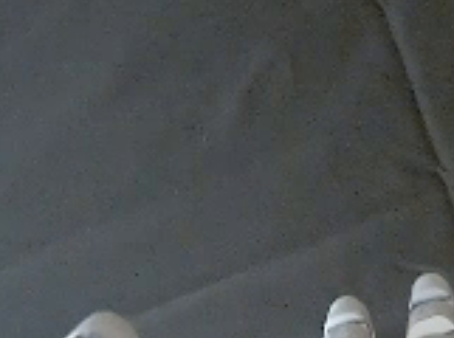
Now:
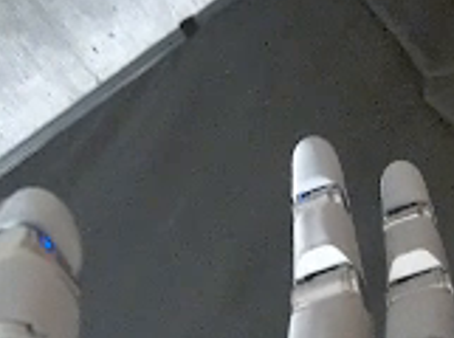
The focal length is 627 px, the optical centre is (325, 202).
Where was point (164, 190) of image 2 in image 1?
out of view
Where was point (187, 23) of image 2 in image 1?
out of view
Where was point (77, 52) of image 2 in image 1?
out of view
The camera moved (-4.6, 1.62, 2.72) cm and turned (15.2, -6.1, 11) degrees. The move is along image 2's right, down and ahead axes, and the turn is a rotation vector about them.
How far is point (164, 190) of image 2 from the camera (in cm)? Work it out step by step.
Match in image 1: out of view, so can't triangulate
Depth ≈ 72.8 cm
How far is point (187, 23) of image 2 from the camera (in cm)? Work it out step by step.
Match in image 1: out of view, so can't triangulate
Depth ≈ 91.0 cm
